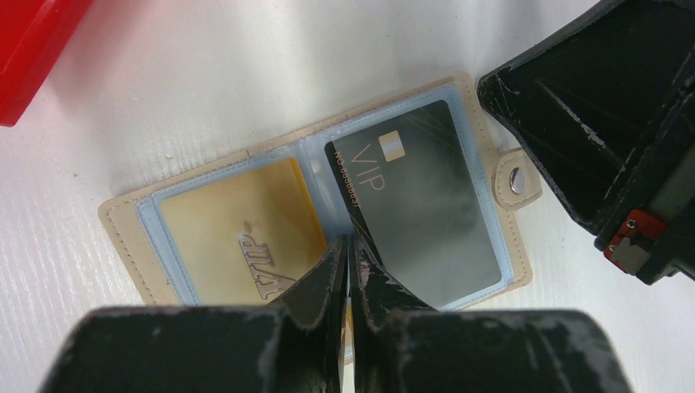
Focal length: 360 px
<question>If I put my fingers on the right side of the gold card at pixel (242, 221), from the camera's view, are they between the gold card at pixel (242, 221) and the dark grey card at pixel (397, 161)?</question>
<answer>yes</answer>
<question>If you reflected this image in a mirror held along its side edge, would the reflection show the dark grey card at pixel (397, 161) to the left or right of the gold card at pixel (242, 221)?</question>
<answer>left</answer>
